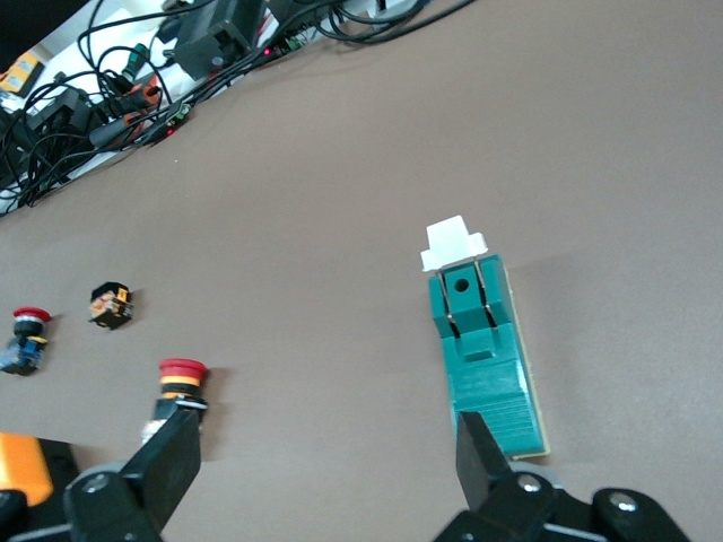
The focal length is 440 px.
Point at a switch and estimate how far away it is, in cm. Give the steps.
Location: (485, 350)
Edges: (442, 348), (518, 330)
Apparent size = sqrt((518 - 442)**2 + (348 - 330)**2) = 78 px
Actual size ~ 4.4 cm
Depth = focal length * actual size / apparent size = 440 * 4.4 / 78 = 24.8 cm
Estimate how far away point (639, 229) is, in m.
0.266
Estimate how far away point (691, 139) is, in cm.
27.6
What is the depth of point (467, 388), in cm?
24.2
